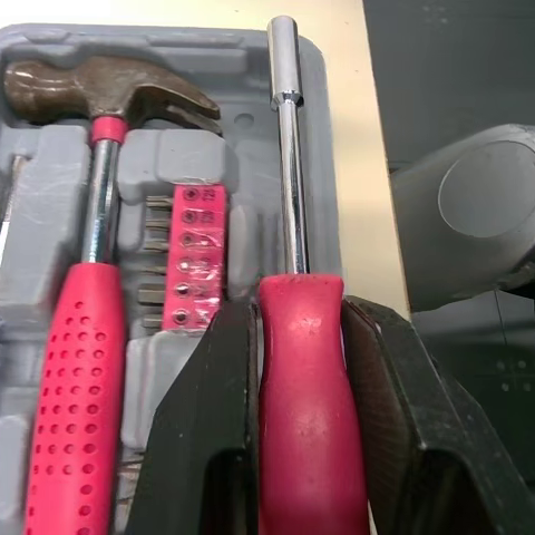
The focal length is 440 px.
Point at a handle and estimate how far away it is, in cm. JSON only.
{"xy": [73, 465], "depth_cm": 10.7}
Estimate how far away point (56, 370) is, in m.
0.11
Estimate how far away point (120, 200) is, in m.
0.14
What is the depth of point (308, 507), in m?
0.07
